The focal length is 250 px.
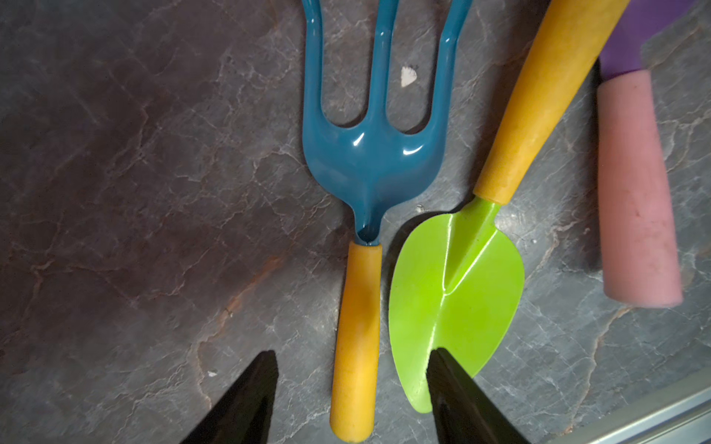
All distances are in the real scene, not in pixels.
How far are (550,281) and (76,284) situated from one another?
271 mm

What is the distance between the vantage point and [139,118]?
126mm

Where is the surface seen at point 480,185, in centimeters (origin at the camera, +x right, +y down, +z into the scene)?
(6.4, -1.6, 12.5)

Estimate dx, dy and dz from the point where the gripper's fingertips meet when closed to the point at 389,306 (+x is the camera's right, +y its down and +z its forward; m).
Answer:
(0.020, -0.006, 0.040)

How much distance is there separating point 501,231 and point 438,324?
6.1 centimetres

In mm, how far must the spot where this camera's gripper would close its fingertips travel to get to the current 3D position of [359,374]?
45

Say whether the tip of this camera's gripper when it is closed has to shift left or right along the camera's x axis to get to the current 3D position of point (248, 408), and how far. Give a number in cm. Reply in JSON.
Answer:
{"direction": "left", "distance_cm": 2.9}

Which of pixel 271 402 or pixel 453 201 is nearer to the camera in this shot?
pixel 271 402

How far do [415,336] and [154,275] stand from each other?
150 millimetres

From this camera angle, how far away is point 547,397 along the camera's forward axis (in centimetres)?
16.0

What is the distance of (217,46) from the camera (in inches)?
4.75

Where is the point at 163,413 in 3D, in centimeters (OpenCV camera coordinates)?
(-11.8, 11.3, 15.6)

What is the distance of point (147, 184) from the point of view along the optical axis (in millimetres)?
131

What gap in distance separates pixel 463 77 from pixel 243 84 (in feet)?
0.36

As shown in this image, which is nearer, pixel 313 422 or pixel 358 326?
pixel 358 326

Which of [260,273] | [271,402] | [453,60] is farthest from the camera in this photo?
[260,273]

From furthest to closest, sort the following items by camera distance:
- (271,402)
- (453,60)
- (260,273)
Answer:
(260,273) > (453,60) > (271,402)

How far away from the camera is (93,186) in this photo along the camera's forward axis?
0.429ft

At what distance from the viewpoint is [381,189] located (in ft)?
0.42

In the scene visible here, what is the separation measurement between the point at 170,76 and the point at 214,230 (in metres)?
0.07

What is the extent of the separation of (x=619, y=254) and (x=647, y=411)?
0.13 metres

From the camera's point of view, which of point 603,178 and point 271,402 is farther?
point 603,178

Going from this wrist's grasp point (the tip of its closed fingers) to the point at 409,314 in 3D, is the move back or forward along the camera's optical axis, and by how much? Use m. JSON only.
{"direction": "forward", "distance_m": 0.043}

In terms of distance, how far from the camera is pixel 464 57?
12.4cm

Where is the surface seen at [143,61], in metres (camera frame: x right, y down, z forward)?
(-0.102, -0.072, 0.121)

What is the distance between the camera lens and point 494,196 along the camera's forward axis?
121 millimetres

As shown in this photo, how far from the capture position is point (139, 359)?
0.15 meters
